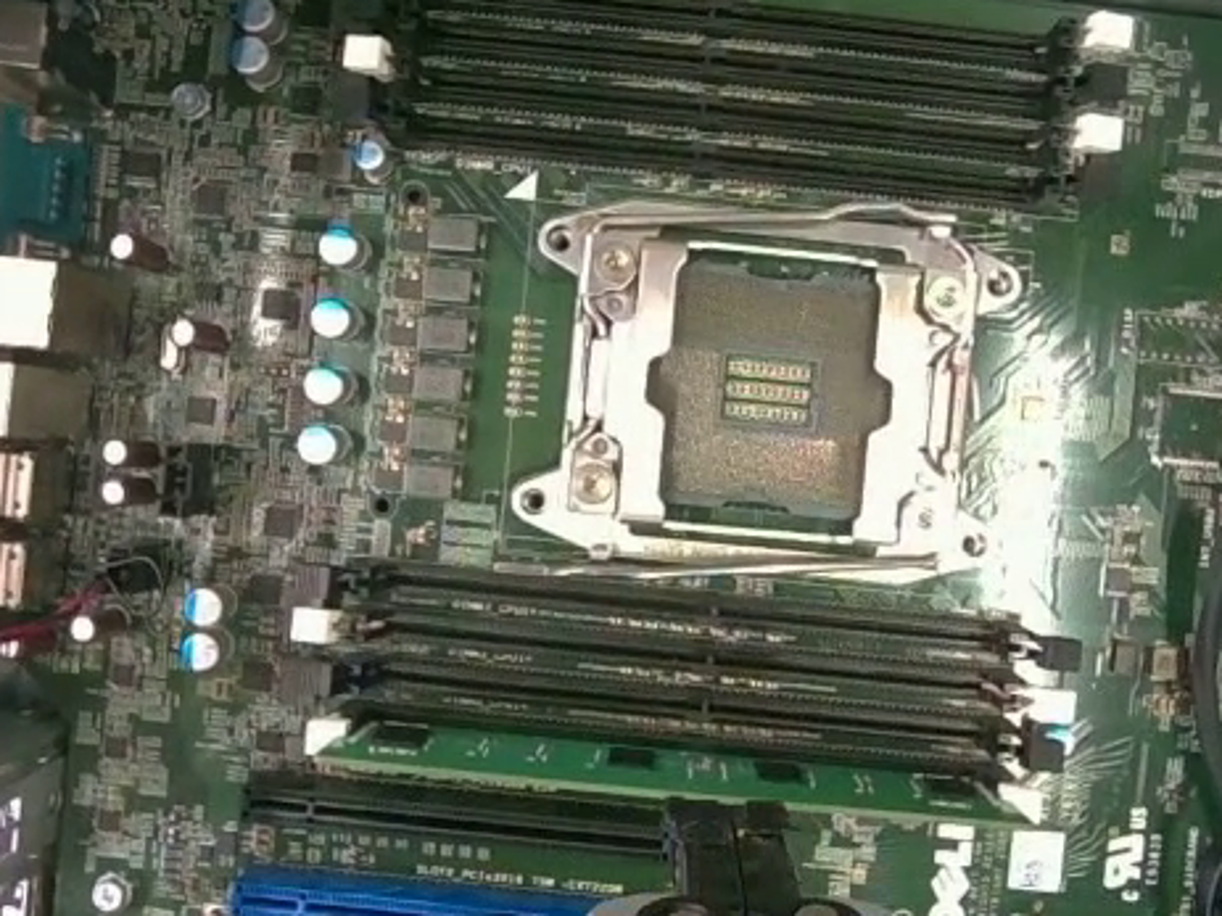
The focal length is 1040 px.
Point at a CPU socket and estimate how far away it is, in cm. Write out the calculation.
Pixel: (766, 413)
Endpoints: (763, 562), (770, 214)
Apparent size = √((770 - 763)² + (562 - 214)²) = 348 px
True size ≈ 7.4 cm
Distance from the camera = focal length × true size / apparent size = 1040 × 7.4 / 348 = 22.1 cm
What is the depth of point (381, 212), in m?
0.223
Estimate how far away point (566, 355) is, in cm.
22.3
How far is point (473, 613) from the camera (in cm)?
22.2
